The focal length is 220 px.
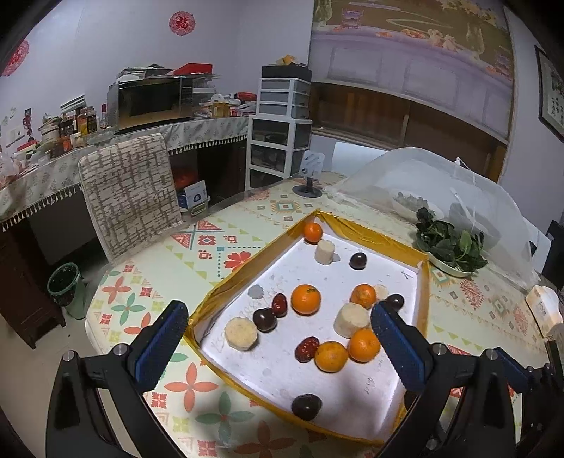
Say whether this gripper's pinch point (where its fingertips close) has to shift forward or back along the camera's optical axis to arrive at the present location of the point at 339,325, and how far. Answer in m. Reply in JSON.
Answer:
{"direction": "forward", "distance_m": 0.095}

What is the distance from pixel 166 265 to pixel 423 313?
37.4 centimetres

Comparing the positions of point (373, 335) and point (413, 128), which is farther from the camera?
point (413, 128)

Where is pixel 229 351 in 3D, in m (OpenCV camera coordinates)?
(-0.054, 0.118, 0.203)

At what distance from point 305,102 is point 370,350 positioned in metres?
1.629

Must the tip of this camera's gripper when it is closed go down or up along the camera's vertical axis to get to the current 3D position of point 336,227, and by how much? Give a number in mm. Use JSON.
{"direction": "up", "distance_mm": 56}

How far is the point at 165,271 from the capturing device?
0.290m

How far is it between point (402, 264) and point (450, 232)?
5.69 inches

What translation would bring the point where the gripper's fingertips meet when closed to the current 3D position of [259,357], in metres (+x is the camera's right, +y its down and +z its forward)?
(-0.021, 0.089, 0.070)

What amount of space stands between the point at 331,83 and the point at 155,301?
5.428 ft

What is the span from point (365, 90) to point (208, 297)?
1.715 metres

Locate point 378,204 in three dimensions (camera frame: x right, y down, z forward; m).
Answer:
(0.257, -0.090, 0.524)

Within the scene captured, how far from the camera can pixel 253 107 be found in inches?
56.47

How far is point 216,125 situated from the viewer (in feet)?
4.145

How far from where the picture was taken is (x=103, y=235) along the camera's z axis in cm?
62.4

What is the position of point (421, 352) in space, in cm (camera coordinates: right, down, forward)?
(5.4, 4.4, 6.2)

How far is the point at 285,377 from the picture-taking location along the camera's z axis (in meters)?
0.185

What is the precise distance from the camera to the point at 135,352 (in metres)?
0.060

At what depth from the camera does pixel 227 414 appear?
5.81 inches

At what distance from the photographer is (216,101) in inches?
50.63

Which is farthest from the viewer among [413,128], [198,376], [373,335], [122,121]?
[413,128]

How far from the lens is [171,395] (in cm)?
15.0

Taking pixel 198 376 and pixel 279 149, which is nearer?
pixel 198 376

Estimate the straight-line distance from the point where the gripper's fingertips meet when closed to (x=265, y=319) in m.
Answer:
0.104

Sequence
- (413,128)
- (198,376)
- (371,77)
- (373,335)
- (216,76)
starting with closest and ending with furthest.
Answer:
1. (198,376)
2. (373,335)
3. (371,77)
4. (413,128)
5. (216,76)

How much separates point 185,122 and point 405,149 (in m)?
1.151
